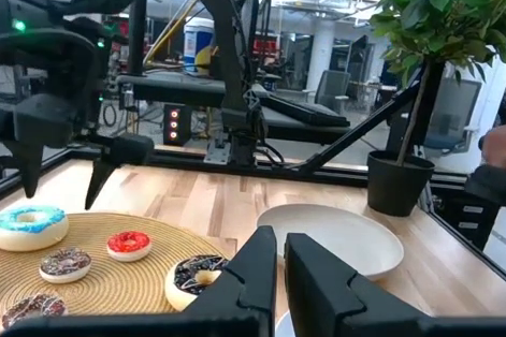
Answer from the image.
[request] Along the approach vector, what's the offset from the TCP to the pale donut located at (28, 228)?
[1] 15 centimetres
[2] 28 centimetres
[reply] 2
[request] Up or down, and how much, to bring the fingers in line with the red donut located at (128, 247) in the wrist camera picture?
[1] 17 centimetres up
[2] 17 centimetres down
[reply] 2
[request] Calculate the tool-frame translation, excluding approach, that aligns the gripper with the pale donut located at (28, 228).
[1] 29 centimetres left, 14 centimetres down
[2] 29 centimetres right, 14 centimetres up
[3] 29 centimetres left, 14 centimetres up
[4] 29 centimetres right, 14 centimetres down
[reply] 1
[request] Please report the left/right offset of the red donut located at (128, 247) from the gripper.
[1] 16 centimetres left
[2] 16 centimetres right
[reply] 1
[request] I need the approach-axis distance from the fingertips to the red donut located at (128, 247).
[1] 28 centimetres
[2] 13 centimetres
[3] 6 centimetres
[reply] 1
